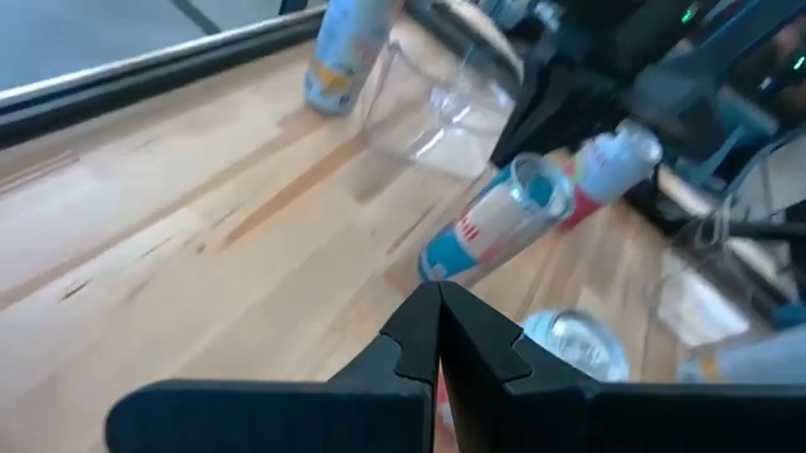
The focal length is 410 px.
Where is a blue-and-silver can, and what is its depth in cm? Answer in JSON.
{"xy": [522, 205], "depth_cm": 25.1}
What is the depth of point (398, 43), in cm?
54.0
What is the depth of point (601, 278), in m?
0.464
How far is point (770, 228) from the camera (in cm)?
51.8
